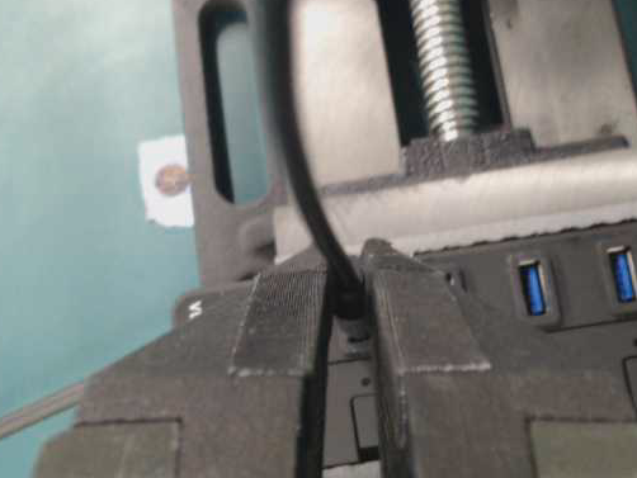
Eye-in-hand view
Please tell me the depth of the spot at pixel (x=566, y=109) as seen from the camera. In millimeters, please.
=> 225 millimeters, roughly.
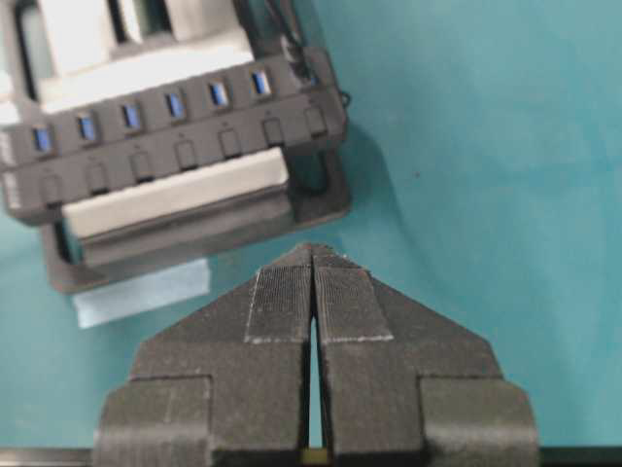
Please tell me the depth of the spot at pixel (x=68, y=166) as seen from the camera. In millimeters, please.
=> 288 millimeters, roughly.
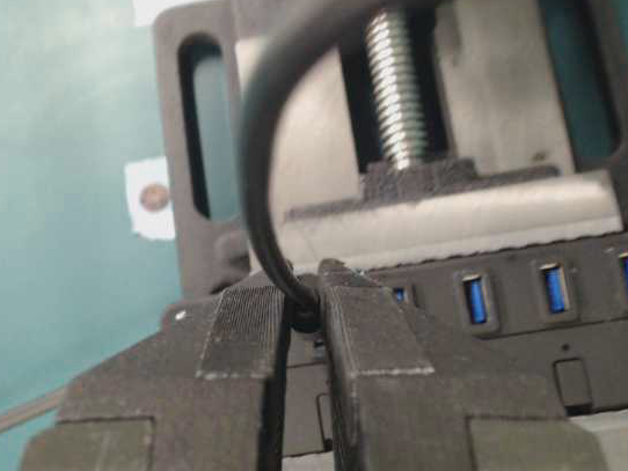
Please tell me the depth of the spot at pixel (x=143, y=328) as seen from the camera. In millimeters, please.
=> 263 millimeters, roughly.
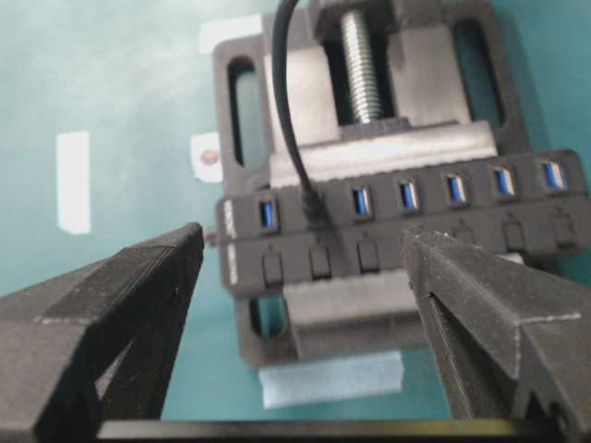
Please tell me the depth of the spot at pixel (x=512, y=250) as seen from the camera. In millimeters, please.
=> 254 millimeters, roughly.
